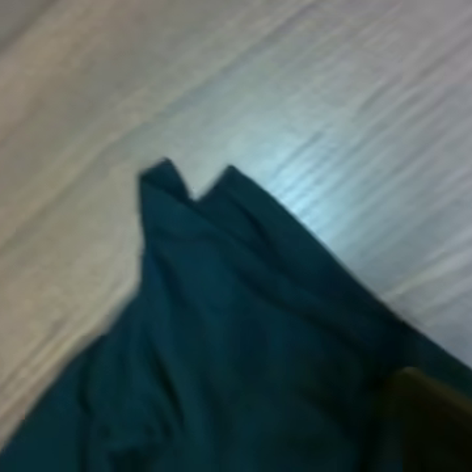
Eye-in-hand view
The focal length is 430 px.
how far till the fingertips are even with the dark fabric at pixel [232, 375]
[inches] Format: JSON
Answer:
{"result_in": 6.8}
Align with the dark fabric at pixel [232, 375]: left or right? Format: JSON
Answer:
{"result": "right"}
